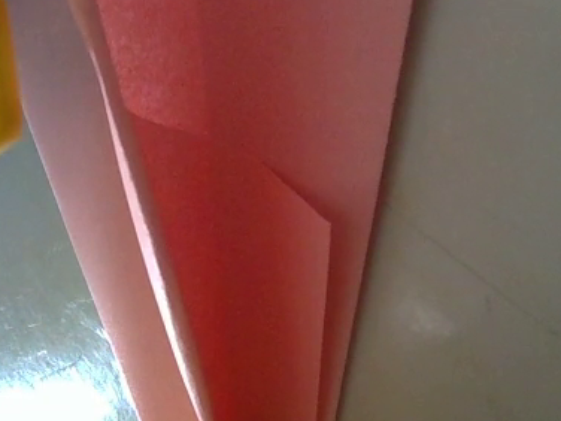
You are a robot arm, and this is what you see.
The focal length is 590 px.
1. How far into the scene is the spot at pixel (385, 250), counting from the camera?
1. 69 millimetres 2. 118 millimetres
1. 69 millimetres
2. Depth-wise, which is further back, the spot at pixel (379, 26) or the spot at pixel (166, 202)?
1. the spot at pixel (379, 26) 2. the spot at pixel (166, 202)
2. the spot at pixel (166, 202)
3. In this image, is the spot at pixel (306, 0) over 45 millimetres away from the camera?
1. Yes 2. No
1. Yes
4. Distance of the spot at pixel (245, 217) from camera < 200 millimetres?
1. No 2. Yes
2. Yes
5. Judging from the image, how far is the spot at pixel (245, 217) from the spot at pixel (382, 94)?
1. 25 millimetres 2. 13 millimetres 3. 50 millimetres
1. 25 millimetres
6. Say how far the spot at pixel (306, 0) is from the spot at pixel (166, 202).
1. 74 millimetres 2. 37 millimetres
2. 37 millimetres
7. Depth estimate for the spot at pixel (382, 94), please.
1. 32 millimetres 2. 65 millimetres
2. 65 millimetres
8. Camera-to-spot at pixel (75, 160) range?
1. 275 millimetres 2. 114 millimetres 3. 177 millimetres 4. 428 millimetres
2. 114 millimetres
